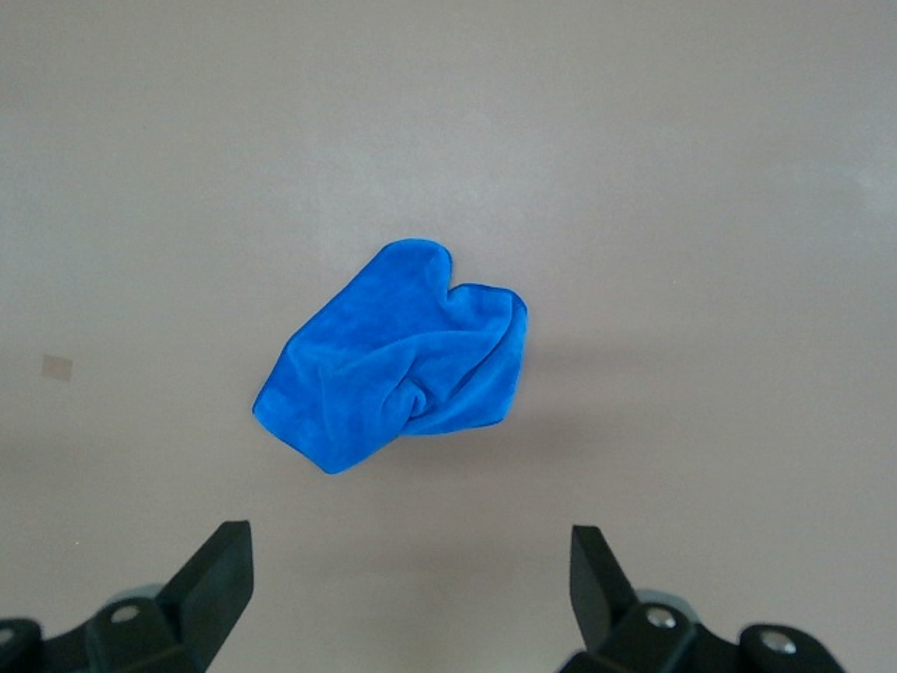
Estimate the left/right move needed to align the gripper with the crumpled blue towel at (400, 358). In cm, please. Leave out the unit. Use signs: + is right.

-3.7

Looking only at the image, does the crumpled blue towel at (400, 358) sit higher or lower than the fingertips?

higher

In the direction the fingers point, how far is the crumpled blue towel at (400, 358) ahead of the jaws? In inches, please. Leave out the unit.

15.0

